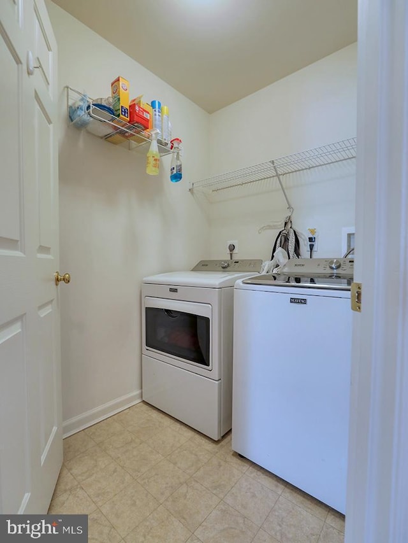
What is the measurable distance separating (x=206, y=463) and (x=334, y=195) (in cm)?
179

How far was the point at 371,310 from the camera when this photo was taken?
1.77ft

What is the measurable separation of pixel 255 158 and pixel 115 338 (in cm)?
180

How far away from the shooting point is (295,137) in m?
1.85

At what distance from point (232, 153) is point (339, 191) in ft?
3.35

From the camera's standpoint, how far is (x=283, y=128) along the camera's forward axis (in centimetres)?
192

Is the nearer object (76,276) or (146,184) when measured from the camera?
(76,276)

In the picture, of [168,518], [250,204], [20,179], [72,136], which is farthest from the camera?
[250,204]

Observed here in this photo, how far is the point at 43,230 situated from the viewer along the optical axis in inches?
38.2

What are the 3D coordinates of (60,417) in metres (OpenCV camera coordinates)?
(-0.69, 0.70, 1.18)

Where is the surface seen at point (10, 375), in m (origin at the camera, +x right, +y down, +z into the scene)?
(-0.55, 0.30, 0.71)

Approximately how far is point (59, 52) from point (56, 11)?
0.21 metres

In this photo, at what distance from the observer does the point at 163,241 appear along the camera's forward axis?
2.01 meters

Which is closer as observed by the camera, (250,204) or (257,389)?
(257,389)

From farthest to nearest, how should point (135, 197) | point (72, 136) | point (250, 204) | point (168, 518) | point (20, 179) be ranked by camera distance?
point (250, 204), point (135, 197), point (72, 136), point (168, 518), point (20, 179)

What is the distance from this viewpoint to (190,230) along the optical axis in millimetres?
2244

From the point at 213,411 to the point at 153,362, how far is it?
553mm

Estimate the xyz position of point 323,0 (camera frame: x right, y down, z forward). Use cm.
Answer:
(65, -148, 134)

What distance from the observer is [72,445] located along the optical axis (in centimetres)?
140

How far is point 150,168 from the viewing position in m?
1.51

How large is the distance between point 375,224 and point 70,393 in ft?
5.67

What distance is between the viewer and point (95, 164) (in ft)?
5.17

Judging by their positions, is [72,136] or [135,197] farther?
[135,197]
